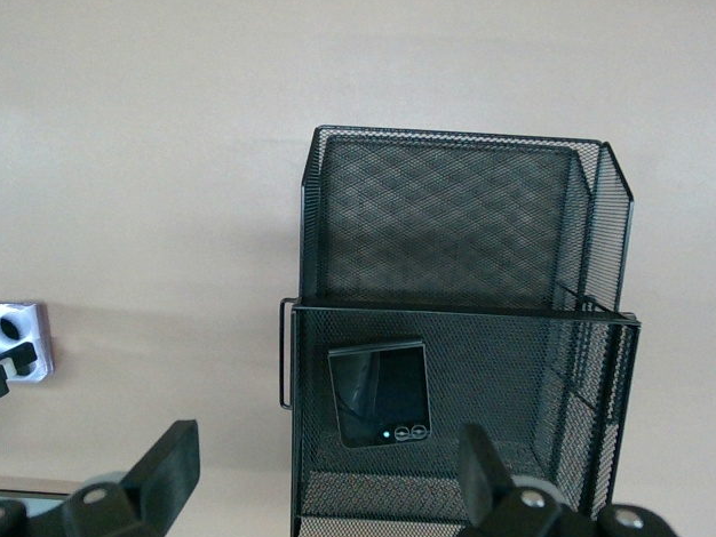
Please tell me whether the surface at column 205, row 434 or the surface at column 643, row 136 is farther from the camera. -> surface at column 205, row 434
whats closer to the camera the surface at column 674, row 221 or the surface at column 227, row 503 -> surface at column 674, row 221
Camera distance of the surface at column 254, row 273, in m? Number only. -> 0.465
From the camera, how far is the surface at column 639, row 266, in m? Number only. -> 0.453
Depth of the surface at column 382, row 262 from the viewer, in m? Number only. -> 0.457
